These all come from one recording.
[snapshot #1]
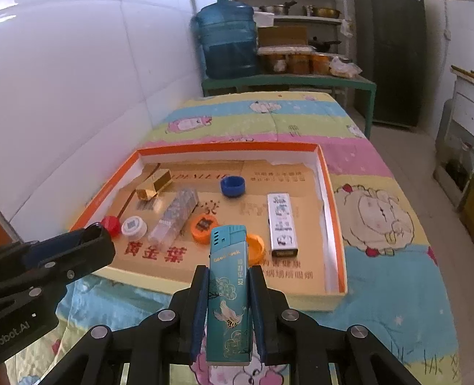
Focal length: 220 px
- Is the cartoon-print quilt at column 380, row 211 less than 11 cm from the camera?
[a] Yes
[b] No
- [b] No
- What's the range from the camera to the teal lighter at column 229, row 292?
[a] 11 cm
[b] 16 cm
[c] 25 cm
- [a] 11 cm
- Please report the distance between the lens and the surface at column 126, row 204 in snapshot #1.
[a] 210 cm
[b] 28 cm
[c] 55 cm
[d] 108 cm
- [b] 28 cm
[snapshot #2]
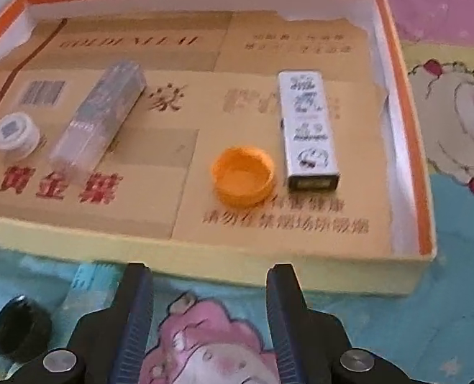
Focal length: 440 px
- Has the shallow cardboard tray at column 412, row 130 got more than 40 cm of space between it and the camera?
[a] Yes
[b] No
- [b] No
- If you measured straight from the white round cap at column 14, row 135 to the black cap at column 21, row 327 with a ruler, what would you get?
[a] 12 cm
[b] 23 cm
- [a] 12 cm
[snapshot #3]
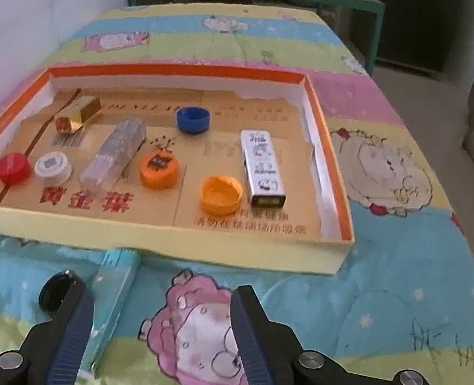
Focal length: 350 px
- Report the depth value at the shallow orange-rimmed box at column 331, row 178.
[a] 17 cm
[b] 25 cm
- [b] 25 cm
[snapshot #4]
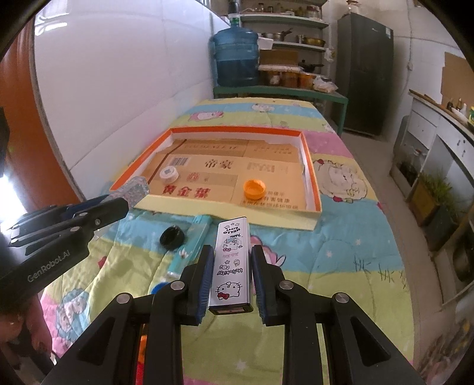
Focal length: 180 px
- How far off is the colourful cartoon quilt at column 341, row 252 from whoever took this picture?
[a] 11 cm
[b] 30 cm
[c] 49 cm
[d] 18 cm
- [d] 18 cm
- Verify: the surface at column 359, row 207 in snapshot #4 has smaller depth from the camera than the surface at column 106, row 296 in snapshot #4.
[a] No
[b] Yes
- [a] No
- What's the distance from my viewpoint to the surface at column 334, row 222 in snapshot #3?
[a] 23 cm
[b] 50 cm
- [a] 23 cm
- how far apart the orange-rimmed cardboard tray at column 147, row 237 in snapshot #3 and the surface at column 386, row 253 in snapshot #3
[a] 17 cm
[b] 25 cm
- [a] 17 cm
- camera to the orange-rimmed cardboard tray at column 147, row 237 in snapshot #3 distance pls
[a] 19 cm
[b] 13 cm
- [a] 19 cm
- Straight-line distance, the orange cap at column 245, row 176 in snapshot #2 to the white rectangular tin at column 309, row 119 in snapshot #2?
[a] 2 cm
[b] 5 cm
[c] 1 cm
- [b] 5 cm
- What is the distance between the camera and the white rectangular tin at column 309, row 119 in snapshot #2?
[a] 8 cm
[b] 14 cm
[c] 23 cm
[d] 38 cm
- [c] 23 cm
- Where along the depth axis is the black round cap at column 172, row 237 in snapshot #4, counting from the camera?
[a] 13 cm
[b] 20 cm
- [b] 20 cm
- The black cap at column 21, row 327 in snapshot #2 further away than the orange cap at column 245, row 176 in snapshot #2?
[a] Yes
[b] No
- [b] No
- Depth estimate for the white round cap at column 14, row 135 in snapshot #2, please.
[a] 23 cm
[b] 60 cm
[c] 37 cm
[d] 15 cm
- [a] 23 cm
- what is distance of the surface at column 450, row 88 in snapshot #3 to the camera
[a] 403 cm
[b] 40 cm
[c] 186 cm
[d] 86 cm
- [c] 186 cm
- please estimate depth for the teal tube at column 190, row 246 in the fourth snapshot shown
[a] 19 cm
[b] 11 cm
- [a] 19 cm
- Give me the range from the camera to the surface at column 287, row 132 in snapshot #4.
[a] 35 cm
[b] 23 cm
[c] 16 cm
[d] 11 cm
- [a] 35 cm
